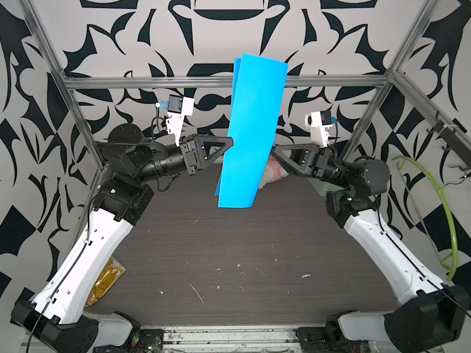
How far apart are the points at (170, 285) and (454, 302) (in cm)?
71.7
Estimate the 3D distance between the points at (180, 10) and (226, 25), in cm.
14.8
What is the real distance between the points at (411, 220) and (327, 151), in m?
0.588
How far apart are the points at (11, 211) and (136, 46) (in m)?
0.637
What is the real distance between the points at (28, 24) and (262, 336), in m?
1.181
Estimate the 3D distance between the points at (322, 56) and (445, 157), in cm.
49.5
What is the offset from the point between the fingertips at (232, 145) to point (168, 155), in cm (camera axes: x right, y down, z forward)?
-12.3, 2.4, -3.1
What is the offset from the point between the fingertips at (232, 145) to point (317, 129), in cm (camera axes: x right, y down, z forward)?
18.2, -3.8, 3.0
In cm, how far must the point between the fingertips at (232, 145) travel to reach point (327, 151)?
18.9
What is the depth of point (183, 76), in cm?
94.1
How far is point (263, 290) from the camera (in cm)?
85.9
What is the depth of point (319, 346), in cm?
74.3
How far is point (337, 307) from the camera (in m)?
0.819
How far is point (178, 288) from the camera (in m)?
0.860
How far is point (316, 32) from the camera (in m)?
0.829
